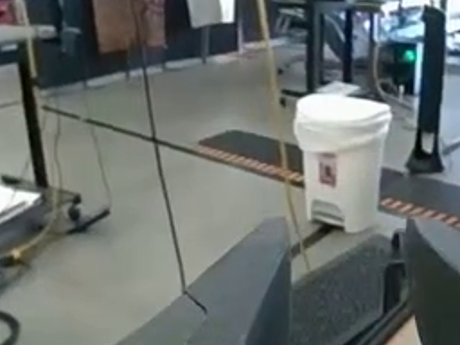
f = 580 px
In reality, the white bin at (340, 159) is 0.40 metres wide.
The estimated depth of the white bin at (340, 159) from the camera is 2.85 metres.
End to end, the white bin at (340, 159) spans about 0.68 metres.
